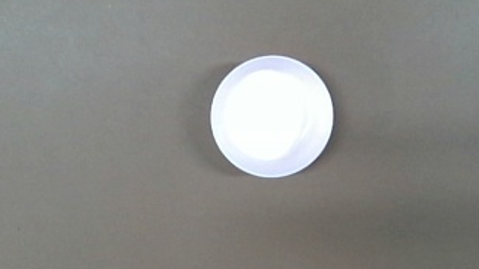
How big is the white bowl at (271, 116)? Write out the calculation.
Real size ≈ 12.6 cm
Opposite edges: (210, 116), (334, 116)
Size in the image = 334 − 210 = 124 px
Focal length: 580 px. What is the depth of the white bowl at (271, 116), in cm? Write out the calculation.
Distance from the camera = focal length × real size / size in the image = 580 × 12.6 / 124 = 58.9 cm
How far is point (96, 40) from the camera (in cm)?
58.9
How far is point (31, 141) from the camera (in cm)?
60.2
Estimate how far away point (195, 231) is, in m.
0.615
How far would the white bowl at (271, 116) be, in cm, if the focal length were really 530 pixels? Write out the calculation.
Distance from the camera = focal length × real size / size in the image = 530 × 12.6 / 124 = 53.9 cm
